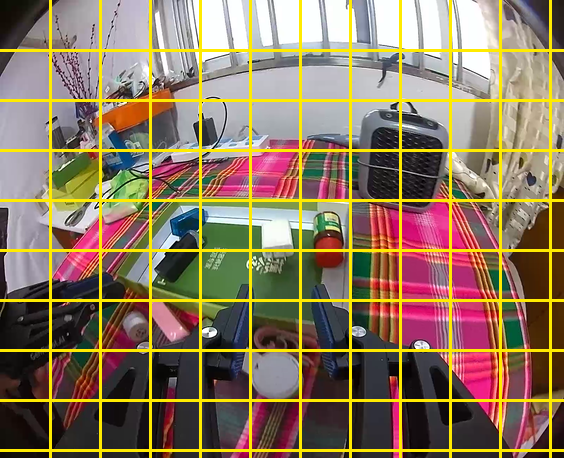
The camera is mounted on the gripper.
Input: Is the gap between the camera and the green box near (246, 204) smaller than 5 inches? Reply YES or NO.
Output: NO
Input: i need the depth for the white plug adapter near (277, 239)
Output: 9 inches.
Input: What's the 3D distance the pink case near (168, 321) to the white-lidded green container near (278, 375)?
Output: approx 4 inches
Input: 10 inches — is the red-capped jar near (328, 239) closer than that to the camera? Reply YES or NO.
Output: YES
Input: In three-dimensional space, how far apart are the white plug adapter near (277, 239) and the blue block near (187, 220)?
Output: Somewhere around 5 inches.
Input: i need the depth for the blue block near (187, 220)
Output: Close to 10 inches.
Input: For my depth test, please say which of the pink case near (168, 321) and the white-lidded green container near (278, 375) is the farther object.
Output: Probably the pink case.
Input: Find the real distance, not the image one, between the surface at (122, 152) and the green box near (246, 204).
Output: Best guess: 23 inches.
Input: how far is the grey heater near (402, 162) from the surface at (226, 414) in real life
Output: 12 inches
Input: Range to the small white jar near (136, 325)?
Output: 6 inches from the camera.
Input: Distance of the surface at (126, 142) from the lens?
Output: The surface at (126, 142) sits about 21 inches away.
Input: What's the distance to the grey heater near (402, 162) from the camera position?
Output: Approximately 9 inches.
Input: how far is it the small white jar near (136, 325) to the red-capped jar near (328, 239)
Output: About 8 inches apart.
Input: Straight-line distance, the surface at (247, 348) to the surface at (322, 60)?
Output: Close to 26 inches.
